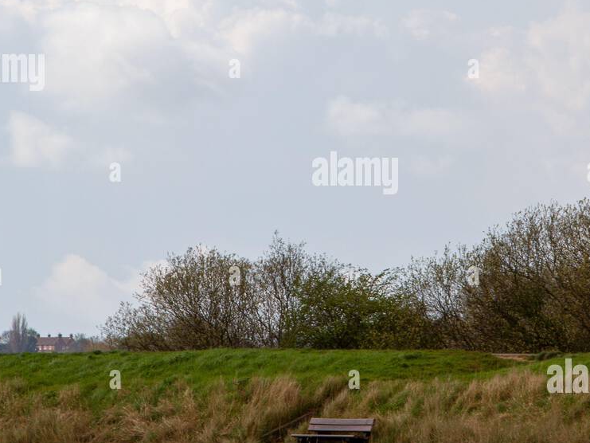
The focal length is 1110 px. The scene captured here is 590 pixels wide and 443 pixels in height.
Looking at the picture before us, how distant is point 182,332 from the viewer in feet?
148

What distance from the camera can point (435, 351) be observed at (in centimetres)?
2980

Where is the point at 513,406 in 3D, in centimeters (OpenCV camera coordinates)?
(474, 401, 2388)

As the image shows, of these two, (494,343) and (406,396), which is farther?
(494,343)

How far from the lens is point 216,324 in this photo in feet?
148

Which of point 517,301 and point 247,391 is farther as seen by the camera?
point 517,301

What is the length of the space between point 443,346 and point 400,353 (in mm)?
15090

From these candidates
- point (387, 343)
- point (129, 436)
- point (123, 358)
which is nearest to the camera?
point (129, 436)

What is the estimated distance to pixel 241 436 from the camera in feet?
79.0

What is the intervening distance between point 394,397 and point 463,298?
62.5 ft

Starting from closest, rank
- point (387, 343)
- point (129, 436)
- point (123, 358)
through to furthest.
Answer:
point (129, 436), point (123, 358), point (387, 343)

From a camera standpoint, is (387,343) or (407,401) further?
(387,343)

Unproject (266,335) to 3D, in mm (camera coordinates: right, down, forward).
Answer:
(-1150, 4583, 45083)

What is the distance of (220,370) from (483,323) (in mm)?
16662

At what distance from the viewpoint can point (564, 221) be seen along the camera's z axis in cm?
4194

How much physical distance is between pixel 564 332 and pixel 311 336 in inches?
369

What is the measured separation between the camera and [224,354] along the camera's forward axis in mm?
29948

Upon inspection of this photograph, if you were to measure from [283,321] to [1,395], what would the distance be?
56.5 ft

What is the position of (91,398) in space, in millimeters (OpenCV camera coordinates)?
(-5002, 4373, 27809)

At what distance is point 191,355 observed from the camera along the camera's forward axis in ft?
99.5

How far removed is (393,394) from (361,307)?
16103 millimetres

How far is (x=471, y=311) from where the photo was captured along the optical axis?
43196 mm

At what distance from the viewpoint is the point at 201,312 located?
45279mm
